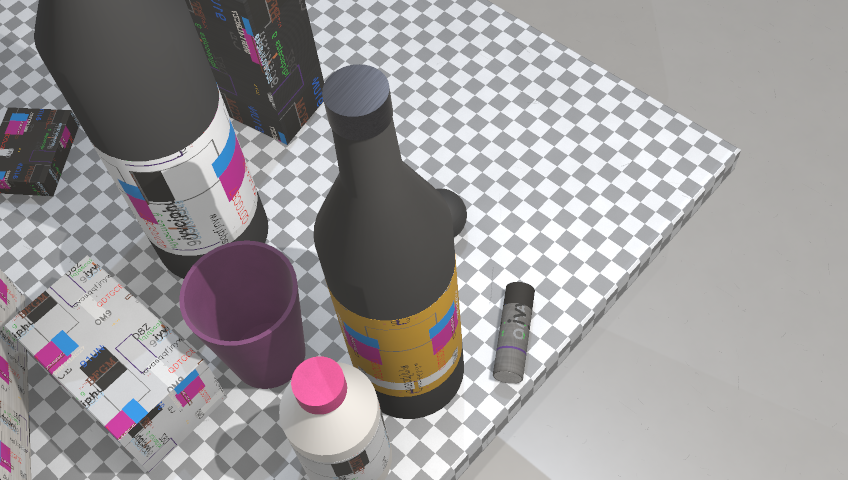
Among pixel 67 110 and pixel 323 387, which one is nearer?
pixel 323 387

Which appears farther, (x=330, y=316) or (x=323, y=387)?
(x=330, y=316)

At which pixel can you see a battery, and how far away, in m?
(514,333), 0.672 m

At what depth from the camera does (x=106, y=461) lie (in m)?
0.67

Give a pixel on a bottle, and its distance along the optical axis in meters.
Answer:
(335,422), 0.555 meters

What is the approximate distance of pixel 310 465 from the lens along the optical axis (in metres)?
0.59

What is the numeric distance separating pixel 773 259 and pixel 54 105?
4.129ft

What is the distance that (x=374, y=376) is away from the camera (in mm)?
615

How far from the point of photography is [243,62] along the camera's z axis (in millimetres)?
727

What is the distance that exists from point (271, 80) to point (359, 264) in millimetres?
280

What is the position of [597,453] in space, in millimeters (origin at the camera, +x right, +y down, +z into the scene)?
(272, 334, 1524)

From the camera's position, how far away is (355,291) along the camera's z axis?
1.695 feet

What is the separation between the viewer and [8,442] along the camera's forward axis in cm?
63.9

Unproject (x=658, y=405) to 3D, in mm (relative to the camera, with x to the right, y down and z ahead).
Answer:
(375, 265, 1558)

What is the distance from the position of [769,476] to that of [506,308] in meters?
0.98

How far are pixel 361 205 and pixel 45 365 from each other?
0.28 meters

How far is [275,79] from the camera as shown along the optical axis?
0.74 meters

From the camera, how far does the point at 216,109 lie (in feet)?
2.03

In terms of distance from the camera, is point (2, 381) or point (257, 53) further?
point (257, 53)
